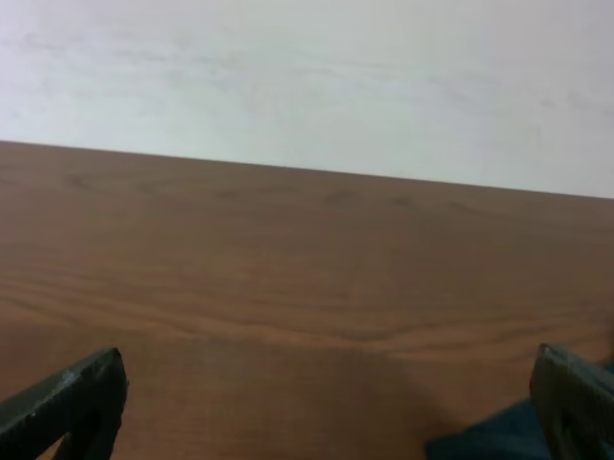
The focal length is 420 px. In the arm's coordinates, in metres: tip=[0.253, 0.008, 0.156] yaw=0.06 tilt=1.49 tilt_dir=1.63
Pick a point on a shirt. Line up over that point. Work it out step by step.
Shirt: at (507, 437)
Going straight down, the gripper lands: below the image
Offset right in the image: about 0.123 m
Offset up in the image: about 0.099 m
Image right, in the arm's axes = (cos(yaw), sin(yaw)) = (cos(0.06), sin(0.06)) = (0.998, 0.060)
Image up, in the arm's axes = (-sin(yaw), cos(yaw)) = (-0.060, 0.998)
Move = offset right * image right + offset up * image up = 0.123 * (0.998, 0.060) + 0.099 * (-0.060, 0.998) = (0.117, 0.106) m
New position = tip + move = (0.253, 0.008) + (0.117, 0.106) = (0.370, 0.114) m
Distance to move = sqrt(0.117^2 + 0.106^2) = 0.158 m
Lined up before the move (within 0.02 m)? 0.158 >= 0.02, so no
